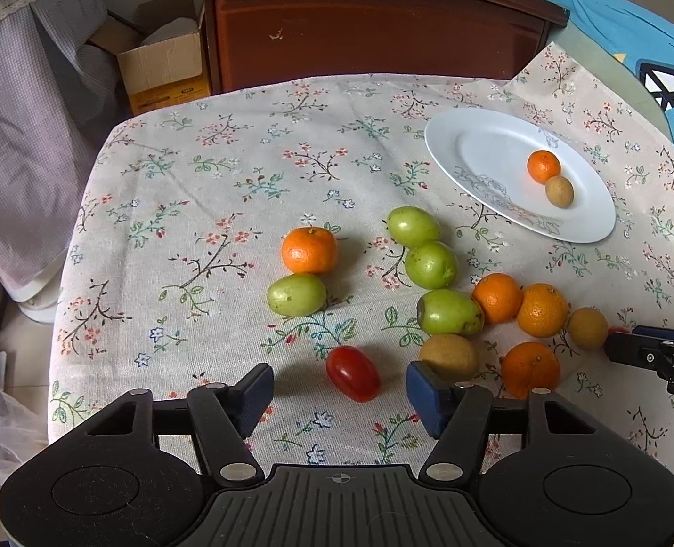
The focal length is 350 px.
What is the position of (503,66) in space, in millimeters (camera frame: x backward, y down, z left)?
(-401, -301, -237)

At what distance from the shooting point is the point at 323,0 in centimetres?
29.1

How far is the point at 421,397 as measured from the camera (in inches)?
4.62

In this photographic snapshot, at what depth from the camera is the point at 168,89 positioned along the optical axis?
17.20 inches

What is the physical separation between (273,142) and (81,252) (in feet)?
0.62

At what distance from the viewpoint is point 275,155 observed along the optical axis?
0.29 m

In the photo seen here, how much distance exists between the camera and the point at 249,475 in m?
0.06

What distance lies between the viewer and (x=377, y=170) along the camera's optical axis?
277mm

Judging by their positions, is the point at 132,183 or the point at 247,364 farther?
the point at 132,183

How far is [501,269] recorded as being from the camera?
221 millimetres

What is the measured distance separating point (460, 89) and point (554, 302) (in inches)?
14.04

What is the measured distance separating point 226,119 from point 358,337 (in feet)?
0.88

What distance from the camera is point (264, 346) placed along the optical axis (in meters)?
0.18

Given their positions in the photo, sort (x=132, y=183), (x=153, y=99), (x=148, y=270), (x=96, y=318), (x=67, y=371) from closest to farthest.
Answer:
(x=67, y=371) → (x=96, y=318) → (x=148, y=270) → (x=132, y=183) → (x=153, y=99)

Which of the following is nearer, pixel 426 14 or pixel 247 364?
pixel 247 364

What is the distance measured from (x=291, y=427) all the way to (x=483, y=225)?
0.649ft

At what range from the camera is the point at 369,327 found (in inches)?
7.58

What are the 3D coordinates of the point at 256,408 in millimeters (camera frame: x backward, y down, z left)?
(-119, 49, 29)

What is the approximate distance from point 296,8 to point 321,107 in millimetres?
120

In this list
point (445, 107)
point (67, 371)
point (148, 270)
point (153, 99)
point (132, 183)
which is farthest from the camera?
point (153, 99)

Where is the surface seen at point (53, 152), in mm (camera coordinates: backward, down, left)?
(-344, -170, 387)

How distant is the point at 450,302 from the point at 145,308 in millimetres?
175

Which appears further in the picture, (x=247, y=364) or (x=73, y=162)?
(x=73, y=162)
